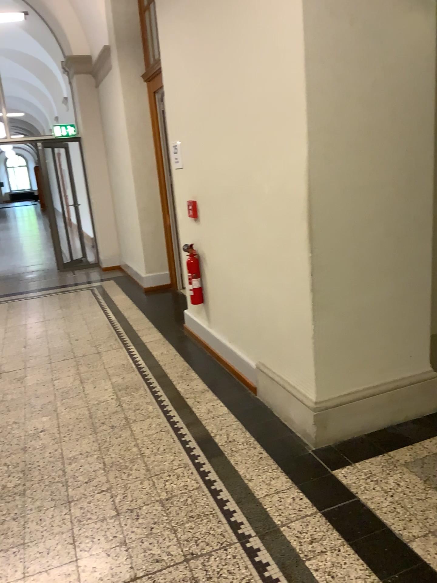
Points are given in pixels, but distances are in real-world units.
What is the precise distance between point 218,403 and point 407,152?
6.13 feet

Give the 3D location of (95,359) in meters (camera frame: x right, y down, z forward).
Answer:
(-1.05, 0.59, 4.11)

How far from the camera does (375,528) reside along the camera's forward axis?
6.49 feet

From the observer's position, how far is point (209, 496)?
226cm

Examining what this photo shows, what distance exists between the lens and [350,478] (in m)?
2.30

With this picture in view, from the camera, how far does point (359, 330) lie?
2.59 metres

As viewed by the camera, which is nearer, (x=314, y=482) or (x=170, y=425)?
(x=314, y=482)

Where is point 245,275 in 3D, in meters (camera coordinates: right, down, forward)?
(0.17, -0.09, 3.15)

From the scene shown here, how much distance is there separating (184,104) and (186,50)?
39 cm

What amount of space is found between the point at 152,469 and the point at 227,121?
81.9 inches

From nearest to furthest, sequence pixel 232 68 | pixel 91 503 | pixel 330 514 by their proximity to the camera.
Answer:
pixel 330 514
pixel 91 503
pixel 232 68

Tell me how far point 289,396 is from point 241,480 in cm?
61

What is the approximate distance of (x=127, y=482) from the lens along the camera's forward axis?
95.2 inches

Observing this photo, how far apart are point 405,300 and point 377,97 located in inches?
42.2

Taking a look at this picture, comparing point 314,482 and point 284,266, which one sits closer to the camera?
point 314,482

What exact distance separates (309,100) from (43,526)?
89.3 inches

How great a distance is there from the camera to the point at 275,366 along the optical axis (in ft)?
9.57

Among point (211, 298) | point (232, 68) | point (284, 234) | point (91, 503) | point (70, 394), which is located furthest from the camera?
point (211, 298)

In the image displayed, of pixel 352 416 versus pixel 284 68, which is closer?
pixel 284 68

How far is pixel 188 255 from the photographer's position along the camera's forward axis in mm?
4012

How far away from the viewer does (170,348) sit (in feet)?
13.9

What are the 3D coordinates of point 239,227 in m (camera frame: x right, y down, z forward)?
(0.13, -0.40, 3.13)

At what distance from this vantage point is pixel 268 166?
8.53 ft
